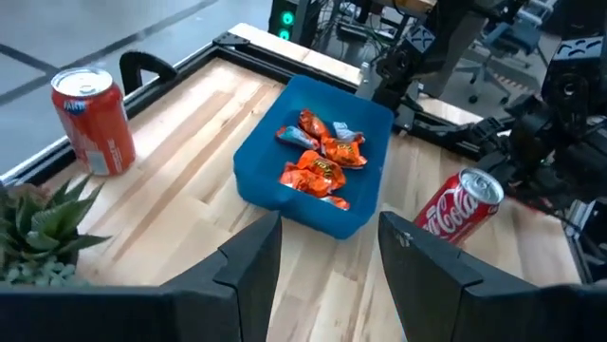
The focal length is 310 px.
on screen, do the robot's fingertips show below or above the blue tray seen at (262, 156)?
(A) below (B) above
(A)
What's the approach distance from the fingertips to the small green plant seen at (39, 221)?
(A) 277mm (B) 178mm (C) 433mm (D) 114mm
(D)
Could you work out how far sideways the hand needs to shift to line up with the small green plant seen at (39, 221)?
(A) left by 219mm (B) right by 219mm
(A)
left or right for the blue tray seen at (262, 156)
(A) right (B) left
(B)
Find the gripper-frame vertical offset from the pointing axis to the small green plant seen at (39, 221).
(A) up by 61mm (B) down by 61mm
(B)
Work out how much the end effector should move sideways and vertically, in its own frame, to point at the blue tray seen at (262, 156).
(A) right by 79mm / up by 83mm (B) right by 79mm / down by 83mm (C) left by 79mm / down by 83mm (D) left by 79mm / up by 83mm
(C)
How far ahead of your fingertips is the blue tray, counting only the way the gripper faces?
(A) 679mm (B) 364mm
(B)
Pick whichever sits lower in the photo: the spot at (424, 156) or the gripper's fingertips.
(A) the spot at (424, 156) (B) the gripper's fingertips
(B)
